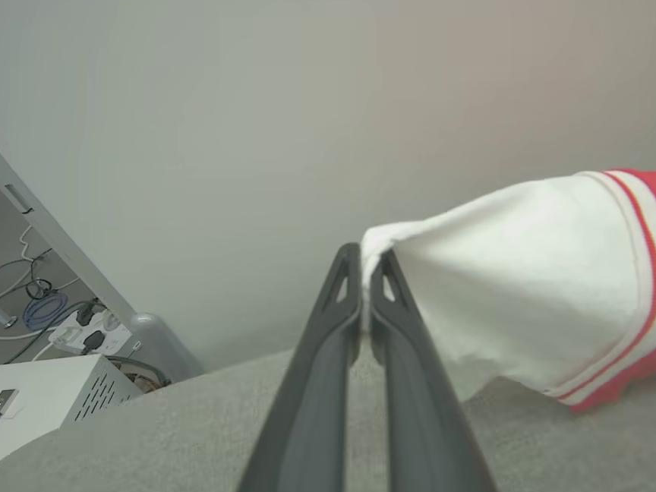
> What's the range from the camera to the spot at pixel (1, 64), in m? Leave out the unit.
0.294
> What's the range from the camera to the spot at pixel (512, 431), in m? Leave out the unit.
0.171
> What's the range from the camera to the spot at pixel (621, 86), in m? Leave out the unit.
0.344
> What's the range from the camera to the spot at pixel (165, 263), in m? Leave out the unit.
0.438
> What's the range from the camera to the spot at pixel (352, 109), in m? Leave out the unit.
0.340
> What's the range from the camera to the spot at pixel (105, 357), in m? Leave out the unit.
0.586
